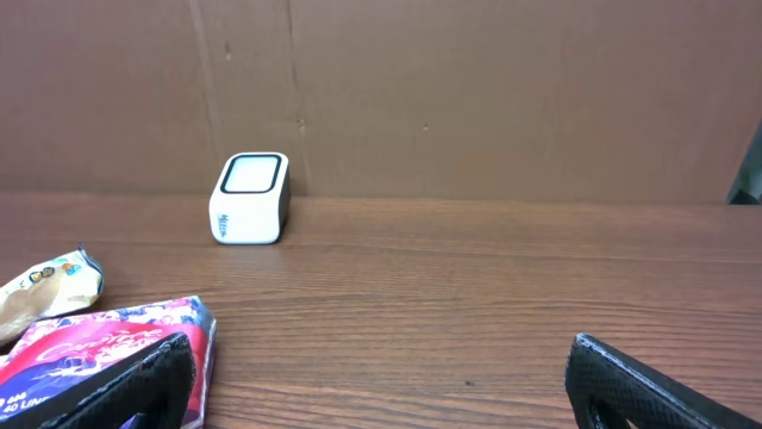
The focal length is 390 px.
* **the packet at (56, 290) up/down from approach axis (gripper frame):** down 148 mm
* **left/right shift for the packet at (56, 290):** left 309 mm
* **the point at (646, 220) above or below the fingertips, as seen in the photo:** above
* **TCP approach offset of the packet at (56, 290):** 228 mm
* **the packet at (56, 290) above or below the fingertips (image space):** above
